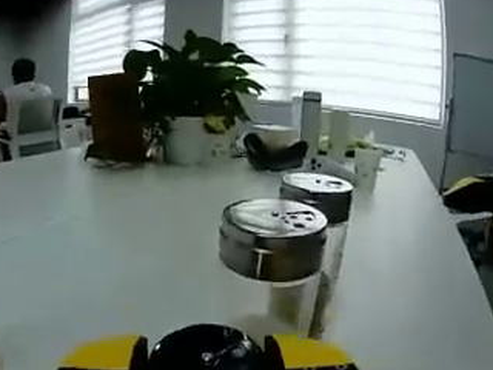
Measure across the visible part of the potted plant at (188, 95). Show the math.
True size ≈ 29.7 cm
Edge pixels: (142, 113), (247, 73)
Size in the image = √((247 - 142)² + (113 - 73)²) = 112 px
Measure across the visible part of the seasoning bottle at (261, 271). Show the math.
True size ≈ 4.3 cm
Edge pixels: (225, 269), (317, 274)
Size in the image = √((317 - 225)² + (274 - 269)²) = 92 px
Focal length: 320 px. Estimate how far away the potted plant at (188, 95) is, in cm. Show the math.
Distance = focal length · true size / size in the image = 320 · 29.7 / 112 = 84.9 cm
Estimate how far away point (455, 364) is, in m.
0.17
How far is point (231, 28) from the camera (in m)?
2.41
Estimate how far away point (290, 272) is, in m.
0.14
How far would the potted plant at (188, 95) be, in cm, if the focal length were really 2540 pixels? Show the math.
Distance = focal length · true size / size in the image = 2540 · 29.7 / 112 = 673.6 cm
